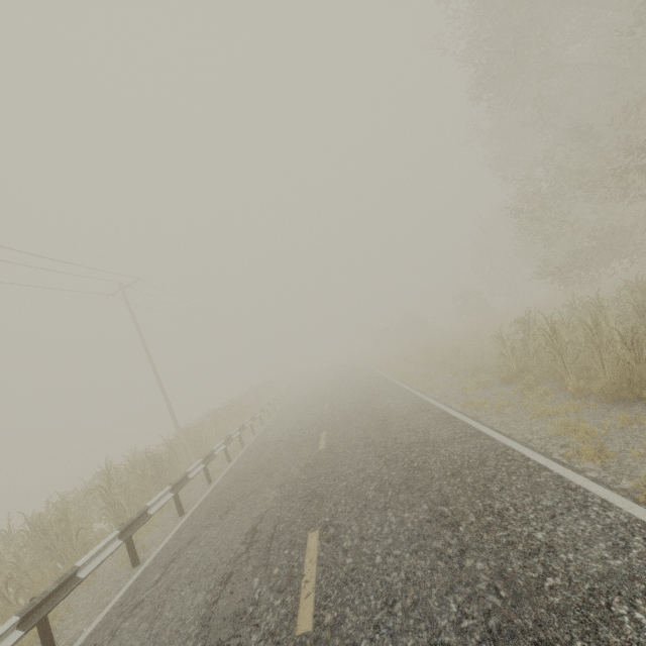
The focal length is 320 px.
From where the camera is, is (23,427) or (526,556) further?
(23,427)

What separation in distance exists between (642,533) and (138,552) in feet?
29.7

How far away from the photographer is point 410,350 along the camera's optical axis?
26734 mm

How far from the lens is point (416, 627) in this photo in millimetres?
2852

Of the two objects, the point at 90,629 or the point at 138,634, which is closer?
the point at 138,634

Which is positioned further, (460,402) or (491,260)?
(491,260)

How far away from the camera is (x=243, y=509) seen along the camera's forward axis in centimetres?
694

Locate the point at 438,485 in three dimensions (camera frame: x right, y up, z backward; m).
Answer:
(1.81, -2.54, -5.07)

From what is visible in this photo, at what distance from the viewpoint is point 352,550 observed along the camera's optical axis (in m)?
4.20

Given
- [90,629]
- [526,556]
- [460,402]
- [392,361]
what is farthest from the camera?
[392,361]

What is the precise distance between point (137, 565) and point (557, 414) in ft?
29.6

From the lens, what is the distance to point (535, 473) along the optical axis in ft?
14.9

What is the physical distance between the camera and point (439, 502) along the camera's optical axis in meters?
4.60

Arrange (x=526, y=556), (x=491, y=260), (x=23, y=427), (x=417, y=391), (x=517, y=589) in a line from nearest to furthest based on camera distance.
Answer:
1. (x=517, y=589)
2. (x=526, y=556)
3. (x=417, y=391)
4. (x=491, y=260)
5. (x=23, y=427)

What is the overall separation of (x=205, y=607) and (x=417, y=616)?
2.87 metres

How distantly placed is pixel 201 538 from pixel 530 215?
1857 centimetres

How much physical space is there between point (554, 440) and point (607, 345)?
122 inches

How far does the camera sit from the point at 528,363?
922cm

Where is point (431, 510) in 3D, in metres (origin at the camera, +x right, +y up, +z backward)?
(1.50, -2.60, -4.48)

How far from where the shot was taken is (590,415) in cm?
598

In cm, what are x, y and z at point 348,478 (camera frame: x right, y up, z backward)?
(51, -310, -643)
